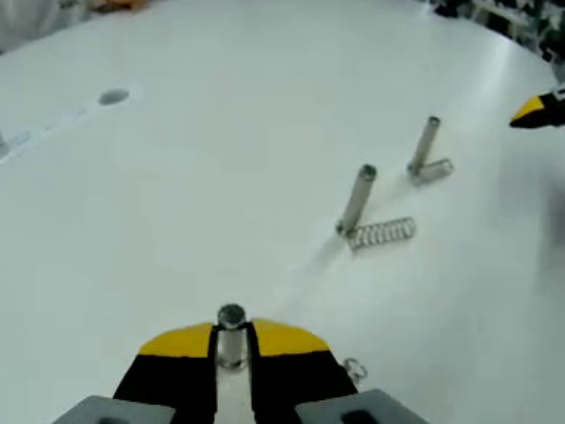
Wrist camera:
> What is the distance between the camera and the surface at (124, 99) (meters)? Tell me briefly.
The z-distance from the camera to the surface at (124, 99) is 0.330 m.
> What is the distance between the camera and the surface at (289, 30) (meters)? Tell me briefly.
The z-distance from the camera to the surface at (289, 30) is 0.561 m.
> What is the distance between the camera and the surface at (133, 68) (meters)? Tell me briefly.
The z-distance from the camera to the surface at (133, 68) is 0.396 m.
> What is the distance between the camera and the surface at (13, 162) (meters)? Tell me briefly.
The z-distance from the camera to the surface at (13, 162) is 0.238 m.
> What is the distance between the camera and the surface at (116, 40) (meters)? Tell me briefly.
The z-distance from the camera to the surface at (116, 40) is 0.496 m.
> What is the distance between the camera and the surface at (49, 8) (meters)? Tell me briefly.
The z-distance from the camera to the surface at (49, 8) is 0.647 m.
